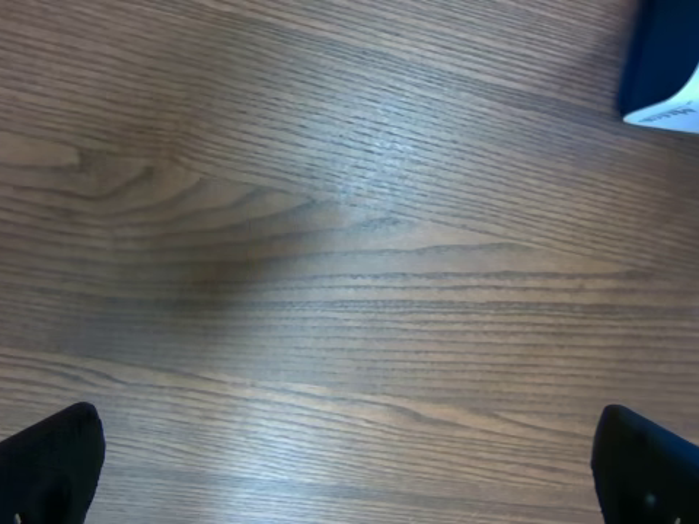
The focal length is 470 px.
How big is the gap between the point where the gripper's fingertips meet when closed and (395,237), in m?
0.213

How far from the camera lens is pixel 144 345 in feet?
0.946

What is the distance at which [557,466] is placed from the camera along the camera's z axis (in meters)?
0.362

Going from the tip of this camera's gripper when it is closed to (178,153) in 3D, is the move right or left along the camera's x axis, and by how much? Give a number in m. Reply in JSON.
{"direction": "left", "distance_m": 0.095}

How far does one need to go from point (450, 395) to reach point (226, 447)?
15.7 cm

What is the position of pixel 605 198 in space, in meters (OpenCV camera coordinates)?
(0.171, -0.042, 0.318)

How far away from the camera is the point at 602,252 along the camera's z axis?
327mm

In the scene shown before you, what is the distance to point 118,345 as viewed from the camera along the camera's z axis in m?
0.286

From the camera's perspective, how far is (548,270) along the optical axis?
0.323 m

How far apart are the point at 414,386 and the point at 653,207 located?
0.205 m

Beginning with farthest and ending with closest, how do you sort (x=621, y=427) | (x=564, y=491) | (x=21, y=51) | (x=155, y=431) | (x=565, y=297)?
(x=564, y=491)
(x=565, y=297)
(x=155, y=431)
(x=21, y=51)
(x=621, y=427)

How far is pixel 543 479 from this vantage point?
14.27 inches

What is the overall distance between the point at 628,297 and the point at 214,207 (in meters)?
0.291

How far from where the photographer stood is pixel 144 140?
0.263 m

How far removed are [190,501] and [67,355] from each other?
0.420 feet

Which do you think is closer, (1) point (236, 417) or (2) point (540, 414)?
(1) point (236, 417)

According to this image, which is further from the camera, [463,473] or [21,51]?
[463,473]

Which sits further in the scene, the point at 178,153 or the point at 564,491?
the point at 564,491

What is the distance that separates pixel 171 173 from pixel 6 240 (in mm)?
100

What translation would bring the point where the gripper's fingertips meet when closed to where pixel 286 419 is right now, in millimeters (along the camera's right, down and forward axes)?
(-40, 72, 220)

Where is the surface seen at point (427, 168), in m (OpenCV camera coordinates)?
(0.048, -0.058, 0.294)

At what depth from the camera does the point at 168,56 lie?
0.256 m

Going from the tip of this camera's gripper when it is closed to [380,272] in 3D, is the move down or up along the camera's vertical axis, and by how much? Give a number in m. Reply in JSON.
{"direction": "up", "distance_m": 0.027}

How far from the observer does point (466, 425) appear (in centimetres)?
34.0

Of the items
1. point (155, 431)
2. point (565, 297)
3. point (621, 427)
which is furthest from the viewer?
point (565, 297)

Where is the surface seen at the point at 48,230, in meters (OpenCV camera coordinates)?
(-0.172, -0.018, 0.265)

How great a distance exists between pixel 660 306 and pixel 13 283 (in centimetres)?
42.7
